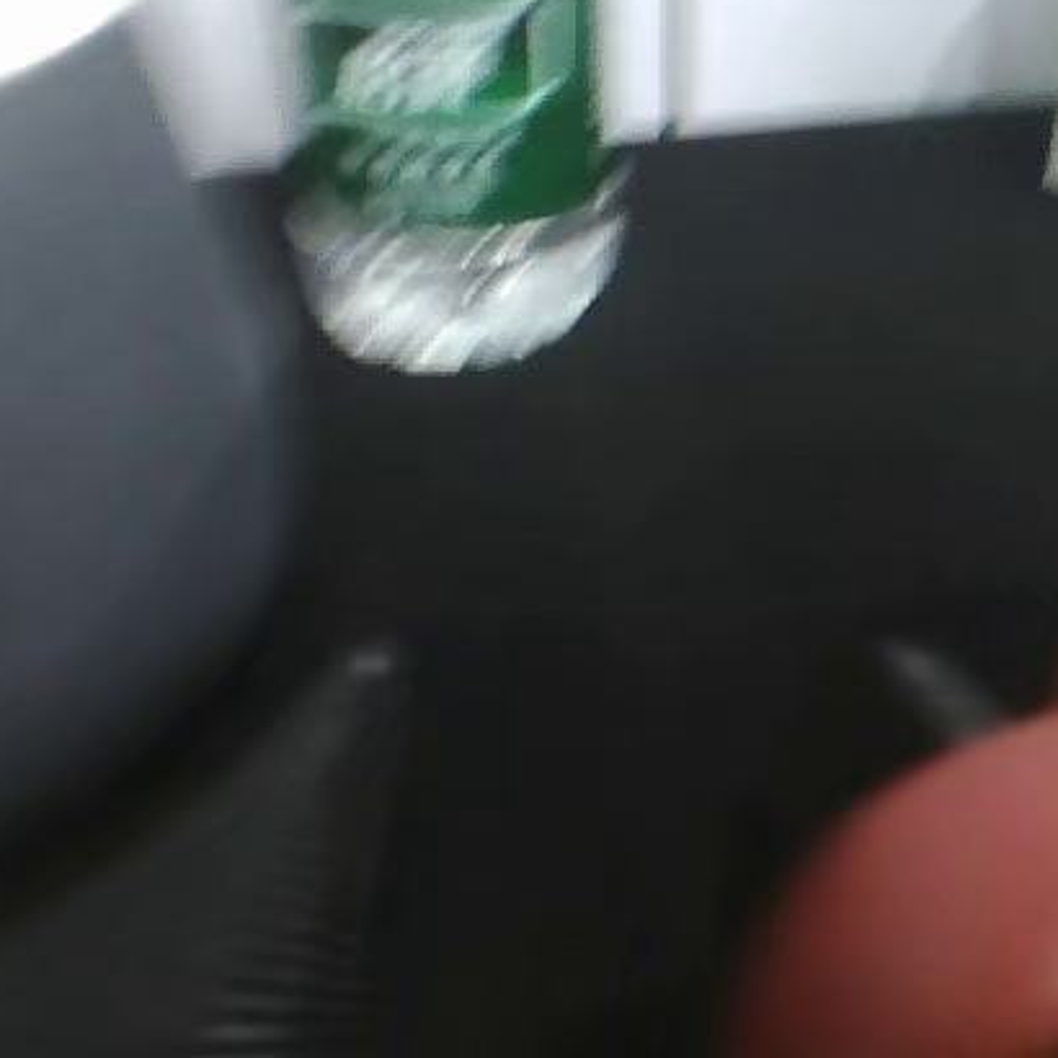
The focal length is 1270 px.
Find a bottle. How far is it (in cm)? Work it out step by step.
Position in the image: (458, 220)
Edge pixels: (303, 99), (597, 88)
Apparent span = √((597 − 303)² + (99 − 88)²) = 294 px
True span ≈ 5.1 cm
Depth = focal length × true span ÷ apparent span = 1270 × 5.1 ÷ 294 = 22.0 cm
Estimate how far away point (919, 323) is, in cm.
23.6
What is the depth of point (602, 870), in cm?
13.6
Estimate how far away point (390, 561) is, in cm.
18.1
